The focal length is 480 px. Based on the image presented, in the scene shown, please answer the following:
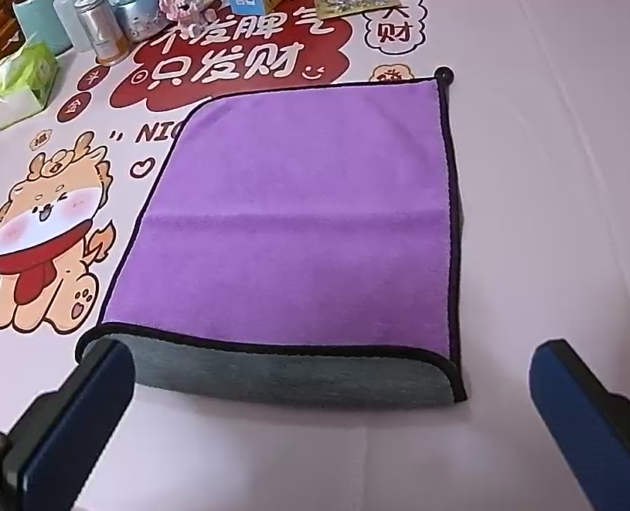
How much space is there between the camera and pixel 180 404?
339mm

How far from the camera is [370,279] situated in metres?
0.36

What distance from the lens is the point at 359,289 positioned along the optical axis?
0.36 metres

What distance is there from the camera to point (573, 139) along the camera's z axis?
0.40 m

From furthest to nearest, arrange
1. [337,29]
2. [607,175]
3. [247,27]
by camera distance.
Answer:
[247,27]
[337,29]
[607,175]

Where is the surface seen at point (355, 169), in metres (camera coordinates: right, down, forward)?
(0.037, -0.078, 0.426)

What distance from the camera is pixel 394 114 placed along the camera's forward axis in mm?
457

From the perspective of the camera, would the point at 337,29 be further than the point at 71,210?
Yes

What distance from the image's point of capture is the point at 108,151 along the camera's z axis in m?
0.52

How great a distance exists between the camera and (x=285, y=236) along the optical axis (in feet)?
1.31

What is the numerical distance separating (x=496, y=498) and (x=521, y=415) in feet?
0.20

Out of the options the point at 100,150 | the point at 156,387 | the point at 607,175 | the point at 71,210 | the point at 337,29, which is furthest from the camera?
the point at 337,29

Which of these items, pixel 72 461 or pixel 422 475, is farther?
pixel 422 475

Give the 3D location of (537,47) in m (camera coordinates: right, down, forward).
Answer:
(0.272, -0.249, 0.489)

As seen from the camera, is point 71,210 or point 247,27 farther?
point 247,27

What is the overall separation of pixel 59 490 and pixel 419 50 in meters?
0.56

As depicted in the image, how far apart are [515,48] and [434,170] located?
0.771 feet

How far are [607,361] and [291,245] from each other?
10.54 inches

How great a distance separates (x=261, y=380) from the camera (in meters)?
0.33

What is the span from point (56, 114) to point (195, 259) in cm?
39.3

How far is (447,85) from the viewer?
473mm

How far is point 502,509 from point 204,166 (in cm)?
40.3

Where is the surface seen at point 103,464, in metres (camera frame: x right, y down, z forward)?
(-0.165, 0.168, 0.320)
